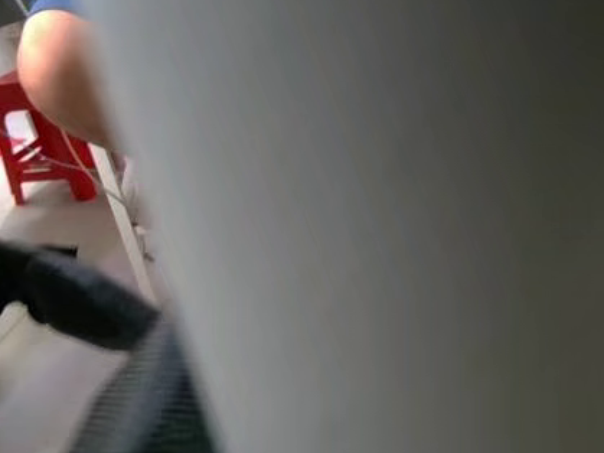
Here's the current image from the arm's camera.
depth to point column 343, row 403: 2 inches
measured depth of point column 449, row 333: 2 inches
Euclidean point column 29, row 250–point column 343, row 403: 7 inches
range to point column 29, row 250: 8 inches
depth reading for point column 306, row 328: 2 inches
